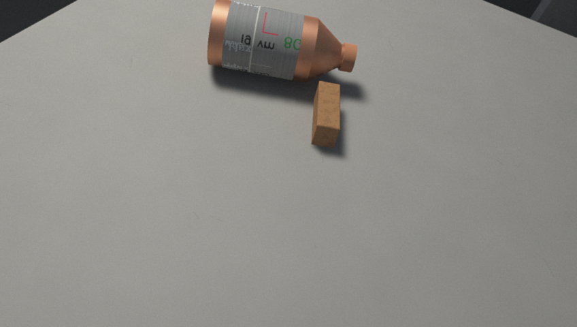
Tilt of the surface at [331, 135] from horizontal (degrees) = 90
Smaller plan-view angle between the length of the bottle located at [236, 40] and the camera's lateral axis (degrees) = 4
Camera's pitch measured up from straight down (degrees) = 41
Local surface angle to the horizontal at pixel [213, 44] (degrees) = 76
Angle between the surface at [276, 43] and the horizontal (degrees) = 54
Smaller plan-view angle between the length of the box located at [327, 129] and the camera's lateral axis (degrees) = 86
